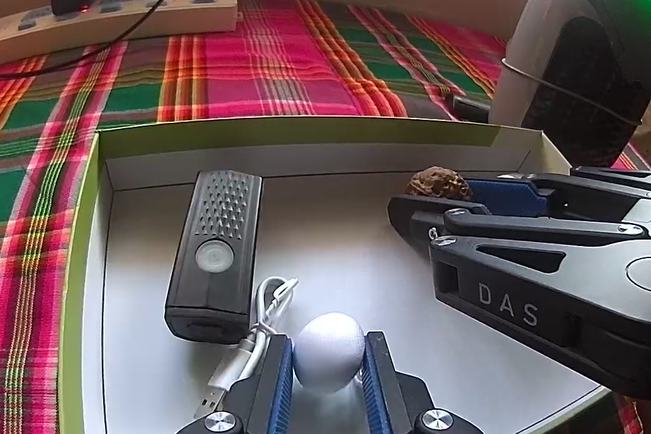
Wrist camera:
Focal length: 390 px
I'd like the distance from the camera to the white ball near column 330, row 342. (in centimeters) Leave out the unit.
11.3
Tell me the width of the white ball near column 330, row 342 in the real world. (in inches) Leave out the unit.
0.8
